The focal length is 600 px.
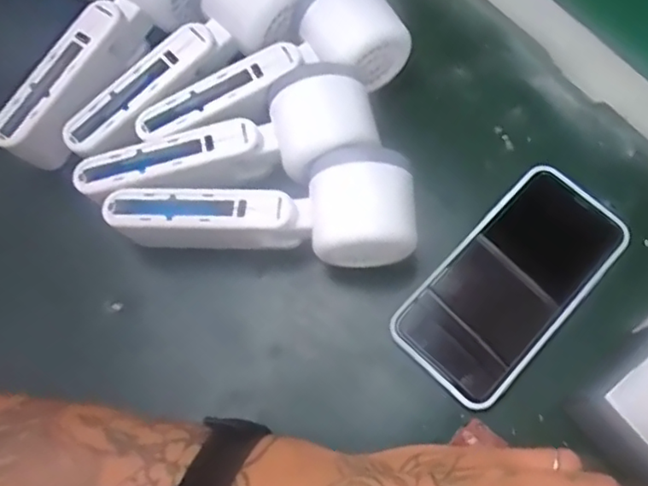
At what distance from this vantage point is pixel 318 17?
36.2 centimetres

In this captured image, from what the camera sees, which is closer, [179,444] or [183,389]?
[179,444]

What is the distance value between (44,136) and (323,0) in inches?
6.90

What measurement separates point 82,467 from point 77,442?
0.53 inches

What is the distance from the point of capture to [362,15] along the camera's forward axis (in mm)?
356

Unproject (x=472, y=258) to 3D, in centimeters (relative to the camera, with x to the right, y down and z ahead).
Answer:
(8.8, 0.9, 35.0)

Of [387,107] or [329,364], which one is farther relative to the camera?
[387,107]

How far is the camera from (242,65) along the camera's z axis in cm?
35.9

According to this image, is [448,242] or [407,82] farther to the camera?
[407,82]

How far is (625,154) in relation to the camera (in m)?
0.358

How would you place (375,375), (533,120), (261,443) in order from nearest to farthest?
1. (261,443)
2. (375,375)
3. (533,120)

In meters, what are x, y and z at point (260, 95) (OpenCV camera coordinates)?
(-0.035, -0.085, 0.358)

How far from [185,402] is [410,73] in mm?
249

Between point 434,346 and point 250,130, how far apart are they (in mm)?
159

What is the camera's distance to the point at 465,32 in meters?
0.406

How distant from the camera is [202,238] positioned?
0.350 metres

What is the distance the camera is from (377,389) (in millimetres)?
335

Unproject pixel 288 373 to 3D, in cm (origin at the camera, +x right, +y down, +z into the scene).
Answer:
(-1.9, 7.2, 34.0)

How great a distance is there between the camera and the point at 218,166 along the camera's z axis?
351 mm

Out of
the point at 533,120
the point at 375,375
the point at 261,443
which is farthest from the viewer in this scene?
the point at 533,120

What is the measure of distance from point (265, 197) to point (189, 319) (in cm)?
8.4

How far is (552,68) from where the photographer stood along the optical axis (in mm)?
385

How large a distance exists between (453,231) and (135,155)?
7.27 inches
